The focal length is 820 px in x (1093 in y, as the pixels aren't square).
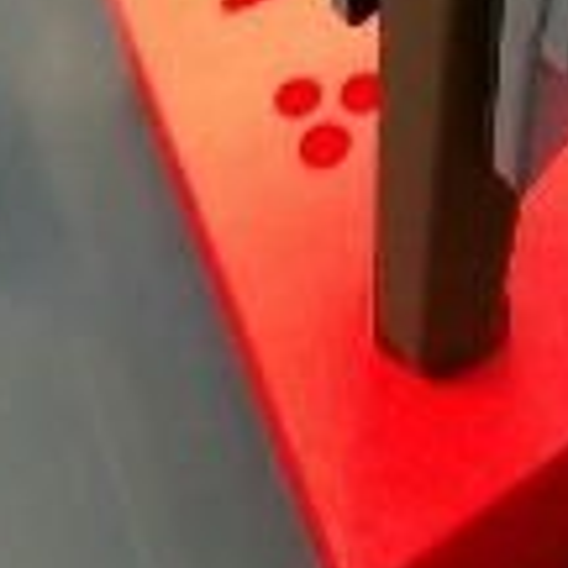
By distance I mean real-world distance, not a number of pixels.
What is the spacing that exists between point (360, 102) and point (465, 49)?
0.111m

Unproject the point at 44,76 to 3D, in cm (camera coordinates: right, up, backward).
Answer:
(-10.1, 6.7, -36.7)

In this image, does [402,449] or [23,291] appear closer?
[402,449]

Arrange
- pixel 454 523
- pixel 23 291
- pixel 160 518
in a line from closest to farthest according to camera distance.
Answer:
pixel 454 523 < pixel 160 518 < pixel 23 291

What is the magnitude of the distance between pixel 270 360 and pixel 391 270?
3.7 centimetres

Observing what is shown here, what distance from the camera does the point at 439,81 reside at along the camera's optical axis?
136mm

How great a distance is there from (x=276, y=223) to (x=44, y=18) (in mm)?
216

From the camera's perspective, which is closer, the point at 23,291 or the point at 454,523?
the point at 454,523

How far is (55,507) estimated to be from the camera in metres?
0.251

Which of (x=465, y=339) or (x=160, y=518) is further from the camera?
(x=160, y=518)

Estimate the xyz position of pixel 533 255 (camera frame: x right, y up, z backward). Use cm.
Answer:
(6.2, 0.5, -19.9)

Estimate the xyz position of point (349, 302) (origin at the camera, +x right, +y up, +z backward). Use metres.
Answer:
(0.017, -0.003, -0.203)

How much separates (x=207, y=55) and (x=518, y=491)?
0.494 feet

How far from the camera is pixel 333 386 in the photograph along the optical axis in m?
0.191

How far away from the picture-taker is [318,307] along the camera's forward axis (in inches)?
8.03

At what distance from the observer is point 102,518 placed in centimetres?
24.6

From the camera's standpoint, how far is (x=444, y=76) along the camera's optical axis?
13.5 centimetres

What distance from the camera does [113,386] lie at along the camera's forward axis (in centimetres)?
27.0

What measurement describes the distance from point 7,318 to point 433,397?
168mm

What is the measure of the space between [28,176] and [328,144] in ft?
0.485

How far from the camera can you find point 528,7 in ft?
0.370

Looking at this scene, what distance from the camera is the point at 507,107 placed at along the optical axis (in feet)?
0.423

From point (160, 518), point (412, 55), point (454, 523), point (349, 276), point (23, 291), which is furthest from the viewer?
point (23, 291)
